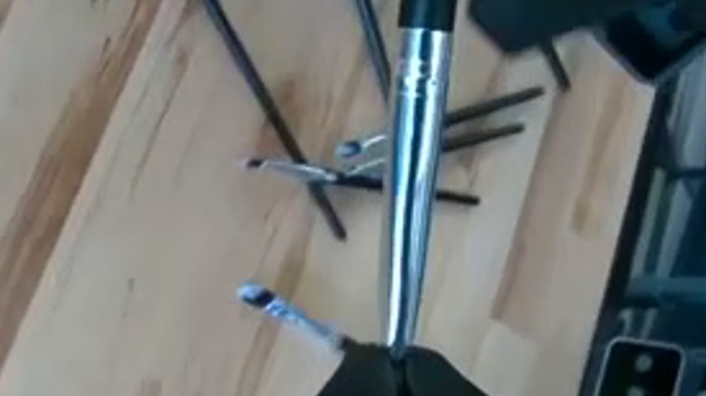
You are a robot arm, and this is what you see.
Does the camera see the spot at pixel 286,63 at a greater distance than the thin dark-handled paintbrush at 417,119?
yes

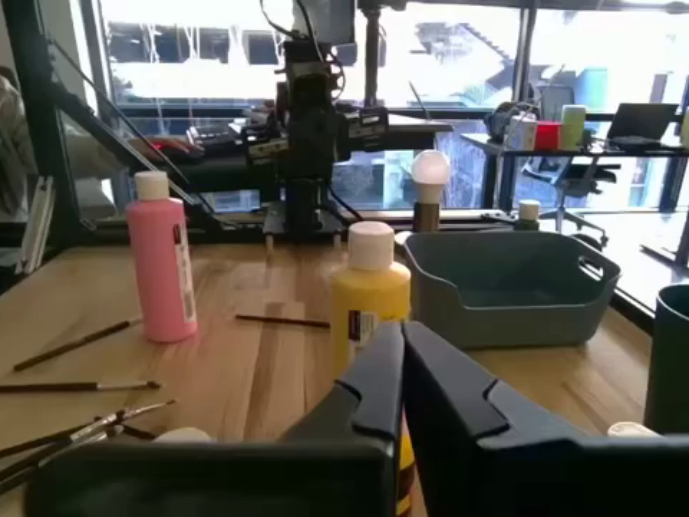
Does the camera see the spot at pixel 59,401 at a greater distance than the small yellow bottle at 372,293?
yes

